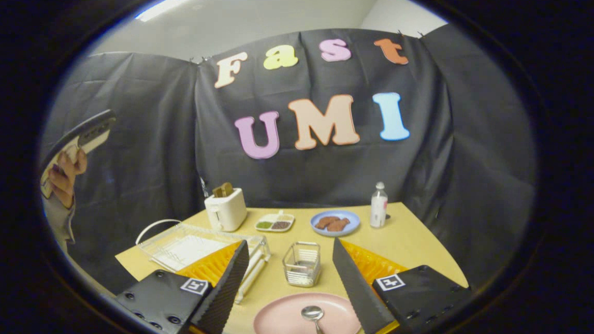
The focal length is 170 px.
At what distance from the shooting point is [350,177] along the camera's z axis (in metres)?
0.877

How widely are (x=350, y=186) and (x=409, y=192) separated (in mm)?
366

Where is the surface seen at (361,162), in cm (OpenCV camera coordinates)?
(34.1, -3.2, 85.1)

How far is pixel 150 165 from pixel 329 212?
3.414ft

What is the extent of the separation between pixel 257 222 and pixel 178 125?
90.9 cm

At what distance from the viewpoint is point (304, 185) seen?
94.2 cm

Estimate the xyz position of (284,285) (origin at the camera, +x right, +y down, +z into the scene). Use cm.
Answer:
(-3.0, 35.9, 34.3)

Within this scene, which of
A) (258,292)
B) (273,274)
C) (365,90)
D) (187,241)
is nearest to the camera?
(258,292)

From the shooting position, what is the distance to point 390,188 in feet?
2.661

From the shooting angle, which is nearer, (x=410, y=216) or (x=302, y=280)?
(x=302, y=280)

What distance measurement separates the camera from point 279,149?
0.944 m

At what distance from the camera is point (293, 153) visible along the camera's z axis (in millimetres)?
929

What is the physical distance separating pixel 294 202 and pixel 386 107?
81.1cm

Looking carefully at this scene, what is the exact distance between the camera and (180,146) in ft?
3.109

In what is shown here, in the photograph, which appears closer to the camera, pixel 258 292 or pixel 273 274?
pixel 258 292

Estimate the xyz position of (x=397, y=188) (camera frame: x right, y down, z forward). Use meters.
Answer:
(0.547, 0.122, 0.796)

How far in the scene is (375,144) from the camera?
2.694ft

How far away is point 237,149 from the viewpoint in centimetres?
100.4

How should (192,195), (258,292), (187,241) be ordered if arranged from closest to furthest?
1. (258,292)
2. (187,241)
3. (192,195)

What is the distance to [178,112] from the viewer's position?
91.8cm

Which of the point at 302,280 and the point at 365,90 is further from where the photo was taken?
the point at 365,90

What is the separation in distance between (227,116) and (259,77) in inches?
13.95

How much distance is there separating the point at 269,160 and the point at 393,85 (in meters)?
0.894
